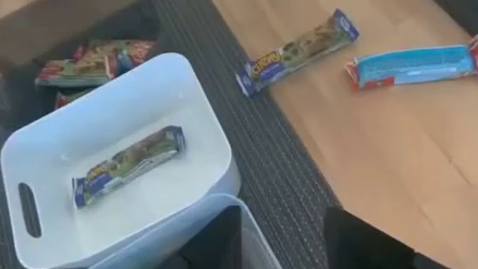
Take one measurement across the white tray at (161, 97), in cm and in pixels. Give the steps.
True size ≈ 21.2 cm
Opposite edges: (9, 216), (214, 116)
Apparent size = √((214 − 9)² + (216 − 116)²) = 228 px
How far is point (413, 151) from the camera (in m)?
0.335
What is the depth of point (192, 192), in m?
0.358
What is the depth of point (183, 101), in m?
0.385
